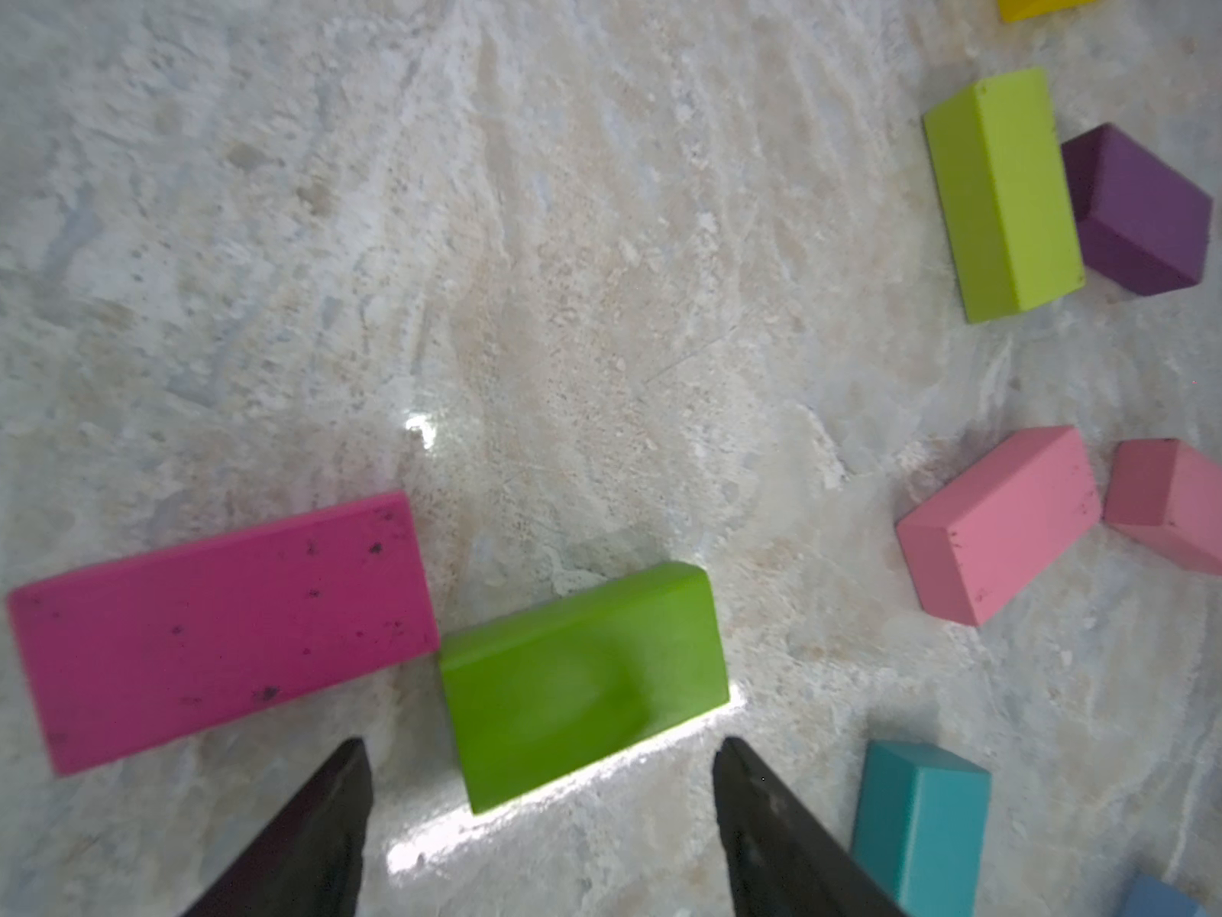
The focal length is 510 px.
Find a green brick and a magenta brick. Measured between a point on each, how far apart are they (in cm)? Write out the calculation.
Green brick: pixel (580, 684), depth: about 10.3 cm
Magenta brick: pixel (218, 626), depth: about 8.5 cm
Offset across the image: about 6.3 cm
Depth offset = 10.3 - 8.5 = 1.8 cm
Total distance = sqrt(offset across the image^2 + depth offset^2) = sqrt(6.3^2 + 1.8^2) = 6.6 cm
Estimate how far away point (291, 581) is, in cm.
8.8
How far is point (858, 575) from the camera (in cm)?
14.5
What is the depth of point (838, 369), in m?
0.14
